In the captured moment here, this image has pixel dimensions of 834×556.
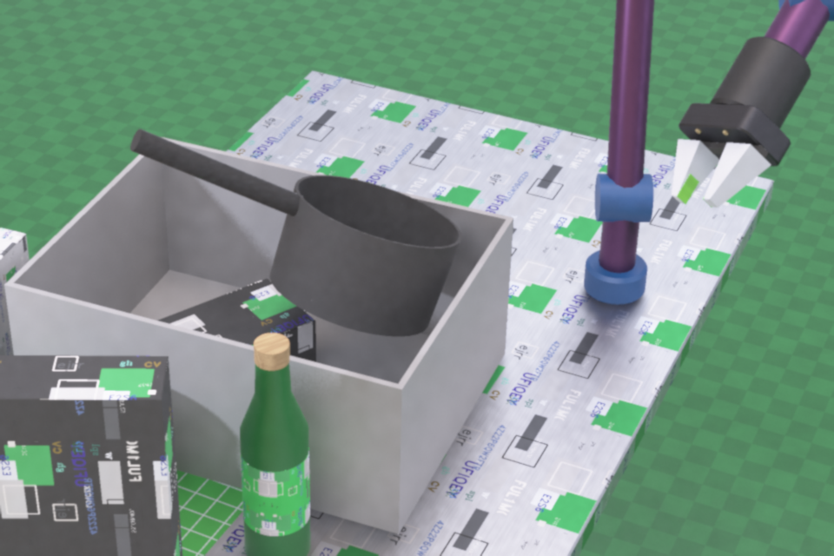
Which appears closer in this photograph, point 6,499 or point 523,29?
point 6,499

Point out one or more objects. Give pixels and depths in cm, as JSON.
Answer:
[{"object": "pot", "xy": [335, 252], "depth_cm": 164.5}]

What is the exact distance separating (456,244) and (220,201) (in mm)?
319

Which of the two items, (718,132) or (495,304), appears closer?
(718,132)

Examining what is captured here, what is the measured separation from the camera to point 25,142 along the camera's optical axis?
3575 millimetres

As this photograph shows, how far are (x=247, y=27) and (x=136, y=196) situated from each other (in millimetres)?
2222

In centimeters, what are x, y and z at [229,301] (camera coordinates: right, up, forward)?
(-19.2, -2.5, 181.2)

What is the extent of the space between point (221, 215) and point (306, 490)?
437 millimetres

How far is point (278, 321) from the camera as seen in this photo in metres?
1.79

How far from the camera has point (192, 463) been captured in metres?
1.68

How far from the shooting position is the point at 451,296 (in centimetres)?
183.8

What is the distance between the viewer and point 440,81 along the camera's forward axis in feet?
12.55

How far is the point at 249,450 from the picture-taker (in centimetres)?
151.9

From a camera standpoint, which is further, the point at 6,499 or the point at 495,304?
the point at 495,304

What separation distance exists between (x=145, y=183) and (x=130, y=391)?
20.84 inches

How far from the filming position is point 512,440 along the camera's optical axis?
1743mm

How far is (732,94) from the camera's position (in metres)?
1.46

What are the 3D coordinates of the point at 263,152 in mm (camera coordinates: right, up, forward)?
(-190, 156, 2188)
